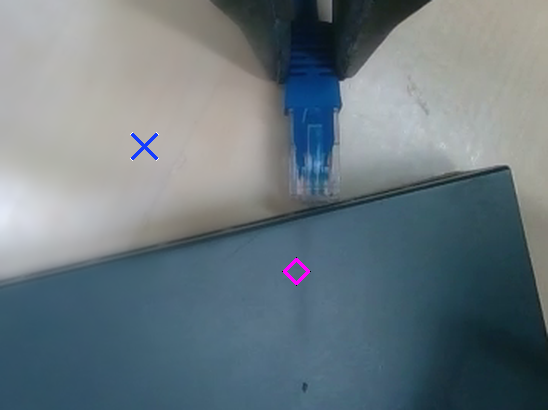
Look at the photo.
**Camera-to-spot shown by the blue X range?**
Around 5.7 inches.

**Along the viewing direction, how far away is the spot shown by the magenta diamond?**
Around 5.0 inches.

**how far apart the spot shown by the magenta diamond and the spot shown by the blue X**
Around 1.9 inches.

